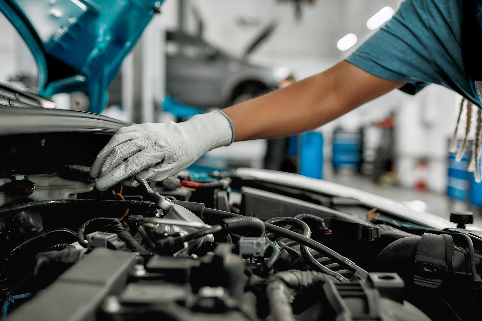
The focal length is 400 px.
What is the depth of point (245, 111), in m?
0.684
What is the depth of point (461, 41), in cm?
66.2
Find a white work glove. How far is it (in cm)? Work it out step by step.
Location: (159, 149)
Opposite edges: (90, 171), (232, 125)
Size in the image = √((232 - 90)² + (171 - 125)²) = 149 px
Real size ≈ 22.0 cm
Distance from the camera = focal length × real size / size in the image = 400 × 22.0 / 149 = 59.1 cm
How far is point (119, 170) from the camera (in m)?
0.540
